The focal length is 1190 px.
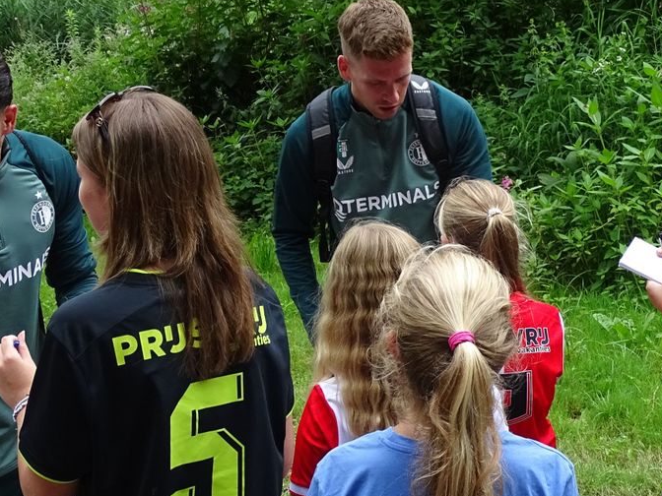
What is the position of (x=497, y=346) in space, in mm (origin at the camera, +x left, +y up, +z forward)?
(-324, -192, 2301)

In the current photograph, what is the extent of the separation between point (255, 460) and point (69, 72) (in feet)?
30.5

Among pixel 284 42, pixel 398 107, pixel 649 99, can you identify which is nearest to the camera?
pixel 398 107

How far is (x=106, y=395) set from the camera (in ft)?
8.32

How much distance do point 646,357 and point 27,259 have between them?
347 centimetres

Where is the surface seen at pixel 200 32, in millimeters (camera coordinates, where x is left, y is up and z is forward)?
(1031, 1710, 9467)

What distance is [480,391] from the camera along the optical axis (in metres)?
2.19

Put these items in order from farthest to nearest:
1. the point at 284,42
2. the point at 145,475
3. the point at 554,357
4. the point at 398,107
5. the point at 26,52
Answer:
the point at 26,52 > the point at 284,42 > the point at 398,107 > the point at 554,357 > the point at 145,475

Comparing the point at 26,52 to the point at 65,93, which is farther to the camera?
the point at 26,52

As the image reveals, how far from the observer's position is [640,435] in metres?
5.40

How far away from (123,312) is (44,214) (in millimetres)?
1283

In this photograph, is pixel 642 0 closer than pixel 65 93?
Yes

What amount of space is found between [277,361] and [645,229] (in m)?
4.40

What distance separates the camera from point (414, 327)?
2285 millimetres

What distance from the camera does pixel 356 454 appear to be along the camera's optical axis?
2303 millimetres

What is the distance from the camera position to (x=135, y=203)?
264 cm

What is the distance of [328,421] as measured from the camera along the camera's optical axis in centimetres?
300

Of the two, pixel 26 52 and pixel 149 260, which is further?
pixel 26 52

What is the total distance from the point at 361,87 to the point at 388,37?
0.75 ft

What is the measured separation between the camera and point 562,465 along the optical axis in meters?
2.29

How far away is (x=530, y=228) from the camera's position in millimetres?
7078

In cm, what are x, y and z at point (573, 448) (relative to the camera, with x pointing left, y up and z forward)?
(-111, -91, 540)

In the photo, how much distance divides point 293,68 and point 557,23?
199 centimetres
